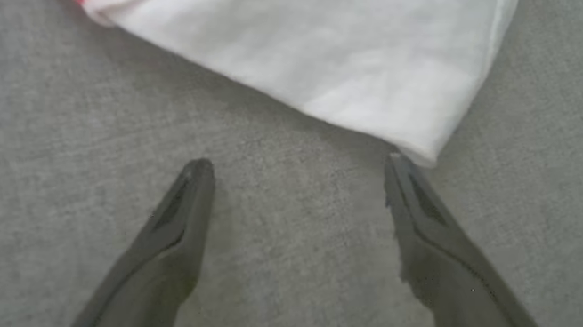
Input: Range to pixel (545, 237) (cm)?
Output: Maybe 15.3 centimeters.
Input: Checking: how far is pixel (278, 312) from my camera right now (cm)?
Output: Pixel (278, 312) sits about 11.4 centimeters away.
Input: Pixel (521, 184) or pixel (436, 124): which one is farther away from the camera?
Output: Probably pixel (521, 184).
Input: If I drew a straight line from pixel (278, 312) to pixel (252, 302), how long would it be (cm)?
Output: My estimate is 0.7 centimeters.
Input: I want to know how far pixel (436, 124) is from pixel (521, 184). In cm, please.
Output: approx 6.2 centimeters
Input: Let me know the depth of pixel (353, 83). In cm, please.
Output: It's 11.5 centimeters away.
